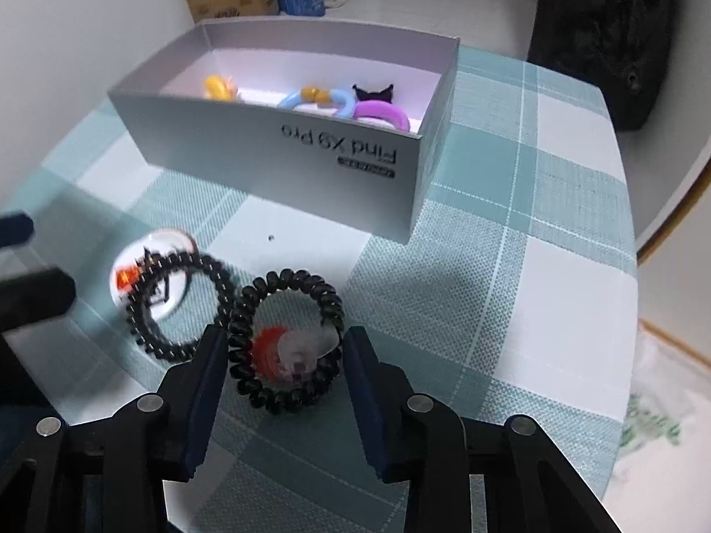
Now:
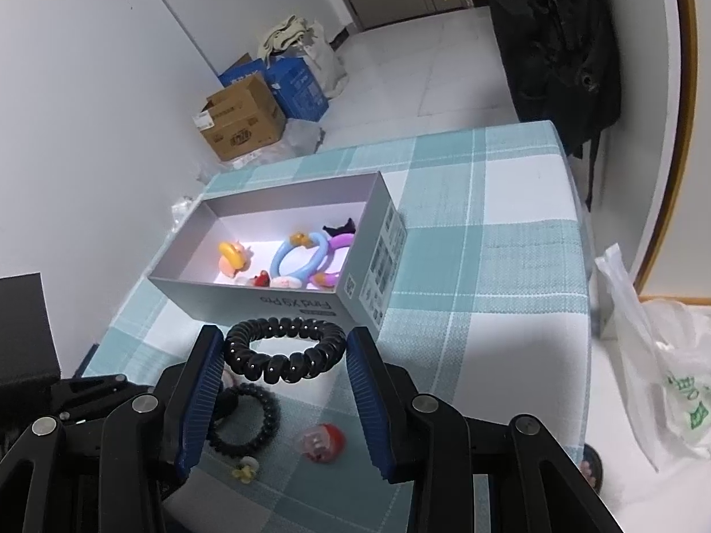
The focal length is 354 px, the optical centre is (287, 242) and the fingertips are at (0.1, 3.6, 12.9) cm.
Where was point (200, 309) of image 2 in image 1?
[165, 147]
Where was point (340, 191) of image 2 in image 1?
[391, 46]
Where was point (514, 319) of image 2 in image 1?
[572, 258]
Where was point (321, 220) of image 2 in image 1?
[350, 78]
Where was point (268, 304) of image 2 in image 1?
[292, 141]
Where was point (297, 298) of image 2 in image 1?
[345, 135]
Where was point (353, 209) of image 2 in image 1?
[400, 73]
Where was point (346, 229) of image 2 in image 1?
[382, 96]
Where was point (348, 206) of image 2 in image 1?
[395, 69]
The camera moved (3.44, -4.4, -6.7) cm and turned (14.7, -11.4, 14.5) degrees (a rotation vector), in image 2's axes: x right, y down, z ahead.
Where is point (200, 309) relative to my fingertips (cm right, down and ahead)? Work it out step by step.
Match in image 1: (165, 147)
Lens distortion: too large to triangulate
Depth by eye ≈ 27.8 cm
Right of the camera ≈ -7.1 cm
Down from the camera ≈ 5.4 cm
Offset = (right, down, depth) - fingertips = (-7.1, 5.4, 27.8) - (0.1, 3.6, 12.9) = (-7.2, 1.8, 14.9) cm
If I closed now, would that point be between the fingertips? no
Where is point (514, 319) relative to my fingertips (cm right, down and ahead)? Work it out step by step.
Match in image 1: (572, 258)
Lens distortion: too large to triangulate
Depth by eye ≈ 16.7 cm
Right of the camera ≈ 12.8 cm
Down from the camera ≈ 4.3 cm
Offset = (right, down, depth) - fingertips = (12.8, 4.3, 16.7) - (0.1, 3.6, 12.9) = (12.7, 0.7, 3.8) cm
If I closed now, would that point be between the fingertips? no
